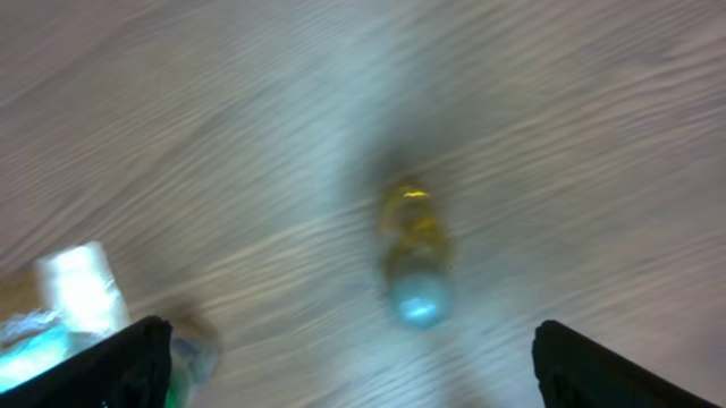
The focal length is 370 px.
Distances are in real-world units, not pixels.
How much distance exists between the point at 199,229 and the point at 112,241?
0.288 ft

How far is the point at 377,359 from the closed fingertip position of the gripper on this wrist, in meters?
0.286

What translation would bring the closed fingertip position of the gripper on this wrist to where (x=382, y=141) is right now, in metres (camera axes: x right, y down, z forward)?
(0.020, -0.087, 0.219)

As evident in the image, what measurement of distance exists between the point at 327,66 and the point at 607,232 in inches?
11.03

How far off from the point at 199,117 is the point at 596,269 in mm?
375

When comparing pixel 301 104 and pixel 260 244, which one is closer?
pixel 301 104

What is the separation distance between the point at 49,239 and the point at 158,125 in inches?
6.40

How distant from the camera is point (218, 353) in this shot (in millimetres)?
364

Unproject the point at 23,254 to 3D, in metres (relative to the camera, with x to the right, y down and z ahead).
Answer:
(-0.329, 0.051, 0.356)

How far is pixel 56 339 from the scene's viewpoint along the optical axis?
329 mm

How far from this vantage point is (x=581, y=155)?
30.6 centimetres

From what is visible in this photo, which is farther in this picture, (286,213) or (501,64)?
(286,213)

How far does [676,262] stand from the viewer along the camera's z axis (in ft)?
1.045

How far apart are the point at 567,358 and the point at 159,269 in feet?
1.186

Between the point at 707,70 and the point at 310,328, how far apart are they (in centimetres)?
39.8

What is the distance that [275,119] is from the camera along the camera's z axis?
0.316 m

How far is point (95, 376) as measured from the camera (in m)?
0.069

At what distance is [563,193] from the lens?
0.313 meters

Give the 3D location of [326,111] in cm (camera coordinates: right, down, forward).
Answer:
(-2.8, -7.7, 31.2)

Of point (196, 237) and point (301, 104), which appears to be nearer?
point (301, 104)

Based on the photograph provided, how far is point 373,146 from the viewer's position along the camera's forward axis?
1.035ft

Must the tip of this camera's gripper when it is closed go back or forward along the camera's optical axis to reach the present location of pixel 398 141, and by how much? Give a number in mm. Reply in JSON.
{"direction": "forward", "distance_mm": 219}

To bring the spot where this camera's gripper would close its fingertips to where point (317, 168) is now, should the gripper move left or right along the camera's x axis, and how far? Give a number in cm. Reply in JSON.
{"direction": "left", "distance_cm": 3.7}

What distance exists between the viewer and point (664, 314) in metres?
0.328

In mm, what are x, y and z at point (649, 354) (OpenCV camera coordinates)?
(267, 140, 336)
